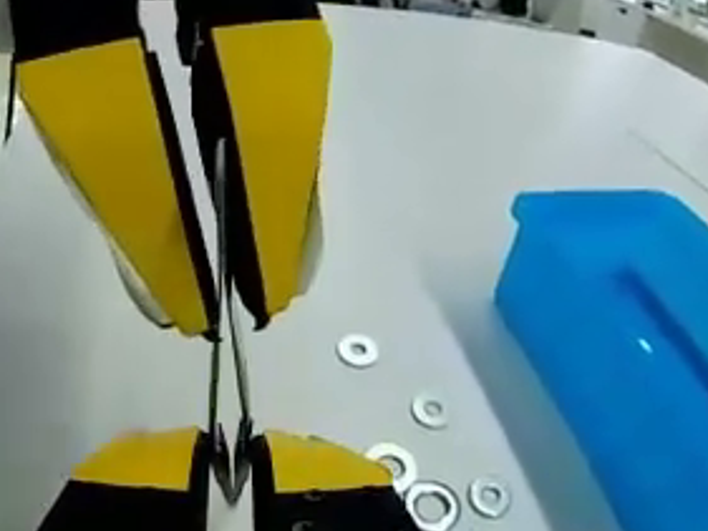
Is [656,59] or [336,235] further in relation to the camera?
[656,59]

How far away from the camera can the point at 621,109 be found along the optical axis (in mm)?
573

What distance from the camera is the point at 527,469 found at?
17.8 cm

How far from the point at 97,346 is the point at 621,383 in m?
0.190

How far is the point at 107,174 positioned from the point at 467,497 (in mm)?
152

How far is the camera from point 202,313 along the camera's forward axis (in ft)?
0.246

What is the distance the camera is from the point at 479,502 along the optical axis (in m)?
0.163

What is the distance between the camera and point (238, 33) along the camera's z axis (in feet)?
0.257

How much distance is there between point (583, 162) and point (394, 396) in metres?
0.309

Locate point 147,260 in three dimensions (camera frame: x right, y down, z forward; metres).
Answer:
(-0.029, 0.000, 0.071)

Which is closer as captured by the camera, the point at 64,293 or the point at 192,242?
the point at 192,242

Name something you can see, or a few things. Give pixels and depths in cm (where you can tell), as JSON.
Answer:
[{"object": "washers", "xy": [429, 504], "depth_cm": 16.1}, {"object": "tweezers", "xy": [225, 386]}]

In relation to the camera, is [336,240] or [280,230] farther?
[336,240]

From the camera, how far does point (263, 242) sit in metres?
0.078

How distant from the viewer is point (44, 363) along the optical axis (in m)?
0.169

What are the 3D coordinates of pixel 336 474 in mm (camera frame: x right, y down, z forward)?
(-2, 38, 92)

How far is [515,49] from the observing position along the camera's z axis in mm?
717

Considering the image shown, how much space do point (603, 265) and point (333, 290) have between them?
0.151 meters
